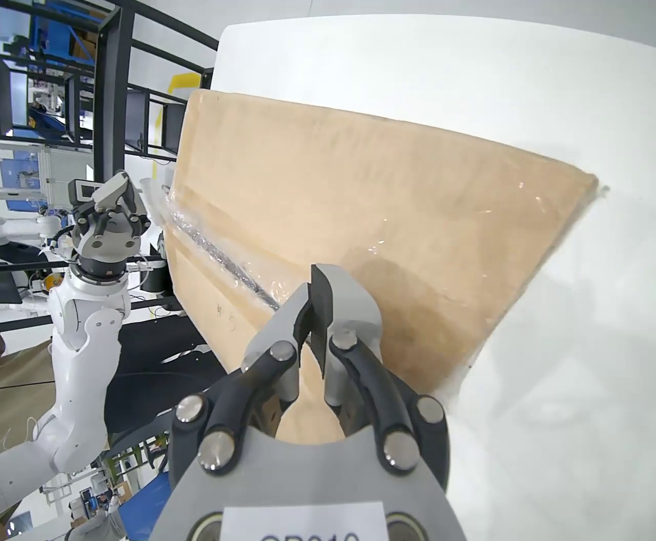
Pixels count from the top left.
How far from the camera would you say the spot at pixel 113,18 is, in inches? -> 19.8 inches
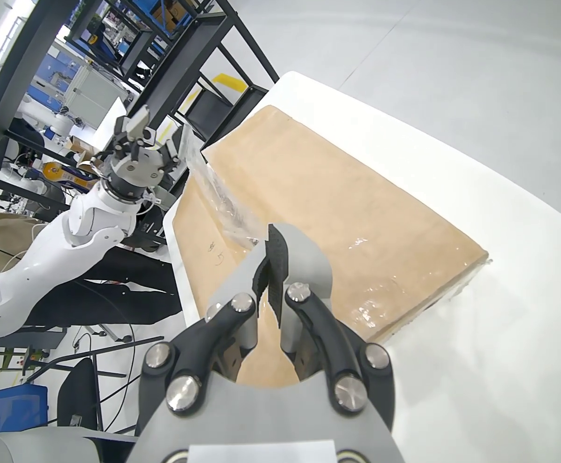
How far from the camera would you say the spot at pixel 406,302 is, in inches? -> 5.8 inches
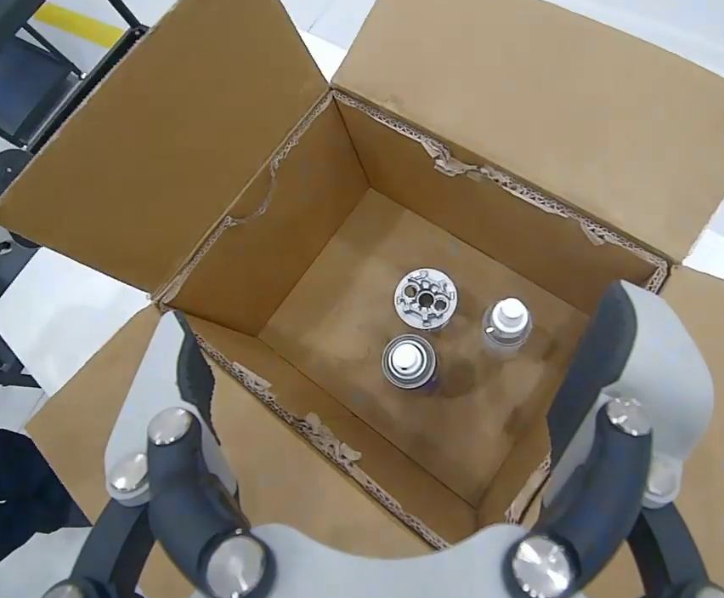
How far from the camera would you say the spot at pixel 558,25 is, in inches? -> 10.5 inches
